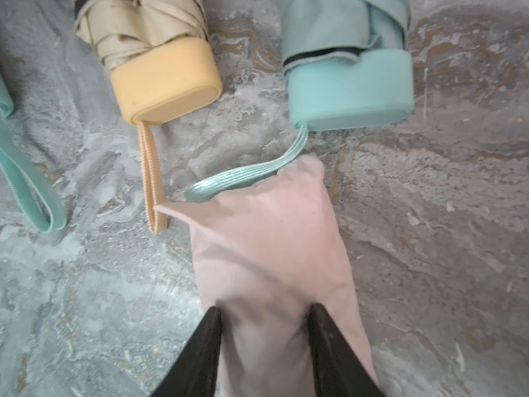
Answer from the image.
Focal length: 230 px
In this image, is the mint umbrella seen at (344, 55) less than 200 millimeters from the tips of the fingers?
Yes
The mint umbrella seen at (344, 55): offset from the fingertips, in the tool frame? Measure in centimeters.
The hand-frame displacement from the fingertips to the mint umbrella seen at (344, 55) is 3.0 centimeters to the right, 9.1 centimeters up and 4.7 centimeters forward.
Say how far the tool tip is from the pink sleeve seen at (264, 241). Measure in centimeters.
Something like 3.1 centimeters.
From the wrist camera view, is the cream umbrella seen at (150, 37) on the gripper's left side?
Yes
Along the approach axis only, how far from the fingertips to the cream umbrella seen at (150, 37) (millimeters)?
67 millimeters ahead.
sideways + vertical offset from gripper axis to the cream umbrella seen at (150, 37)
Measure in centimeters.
It's 5.8 centimeters to the left and 9.9 centimeters up in the gripper's frame.
